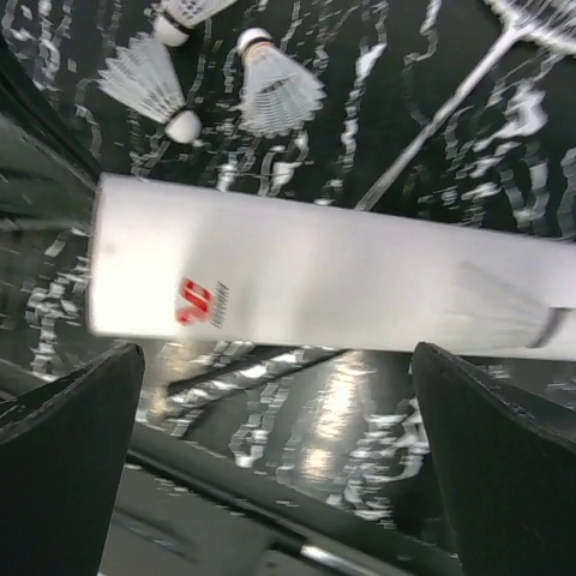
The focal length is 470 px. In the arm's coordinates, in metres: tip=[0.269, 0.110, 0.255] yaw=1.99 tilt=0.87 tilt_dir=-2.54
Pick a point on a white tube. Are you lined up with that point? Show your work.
White tube: at (294, 273)
Going straight down, the gripper lands at: (307, 334)
Gap right in the image ≈ -0.004 m
Gap up in the image ≈ 0.027 m
Image right, in the arm's axes = (cos(yaw), sin(yaw)) = (cos(1.99), sin(1.99)) = (-0.407, 0.913)
Image up, in the arm's axes = (-sin(yaw), cos(yaw)) = (-0.913, -0.407)
Move = gap right × image right + gap up × image up = -0.004 × (-0.407, 0.913) + 0.027 × (-0.913, -0.407) = (-0.023, -0.015) m
Goal = tip + move = (0.269, 0.110) + (-0.023, -0.015) = (0.246, 0.095) m
Distance to move = √((-0.023)² + (-0.015)²) = 0.027 m
Lined up (within 0.02 m)? 0.027 ≥ 0.02, so no
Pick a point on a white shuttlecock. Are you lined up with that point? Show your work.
White shuttlecock: at (283, 95)
Going straight down, the gripper lands at: (307, 334)
Gap right in the image ≈ -0.049 m
Gap up in the image ≈ 0.176 m
Image right, in the arm's axes = (cos(yaw), sin(yaw)) = (cos(1.99), sin(1.99)) = (-0.407, 0.913)
Image up, in the arm's axes = (-sin(yaw), cos(yaw)) = (-0.913, -0.407)
Move = gap right × image right + gap up × image up = -0.049 × (-0.407, 0.913) + 0.176 × (-0.913, -0.407) = (-0.141, -0.116) m
Goal = tip + move = (0.269, 0.110) + (-0.141, -0.116) = (0.128, -0.006) m
Distance to move = √((-0.141)² + (-0.116)²) = 0.183 m
Lined up (within 0.02 m)? 0.183 ≥ 0.02, so no
